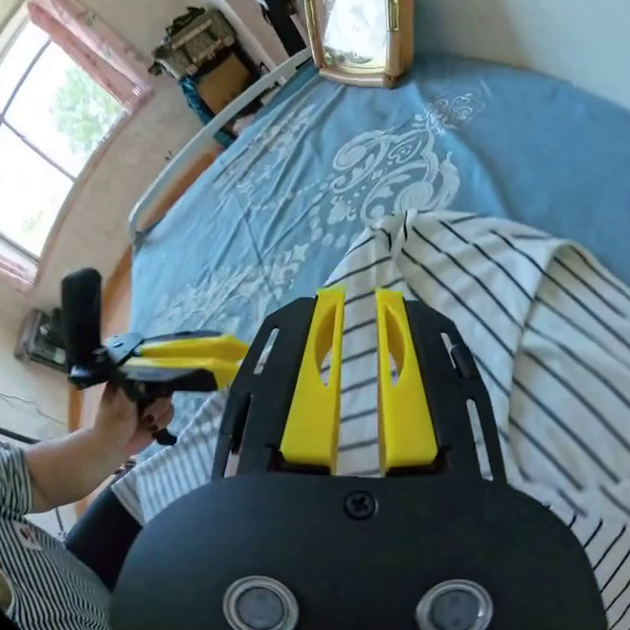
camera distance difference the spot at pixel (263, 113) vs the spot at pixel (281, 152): 23.5 centimeters
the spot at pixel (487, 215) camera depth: 29.8 centimeters
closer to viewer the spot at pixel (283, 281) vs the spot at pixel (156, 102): the spot at pixel (283, 281)
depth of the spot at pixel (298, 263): 48.4 centimeters
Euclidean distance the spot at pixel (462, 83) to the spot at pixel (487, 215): 41.1 centimeters
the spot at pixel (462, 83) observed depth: 40.0 centimeters
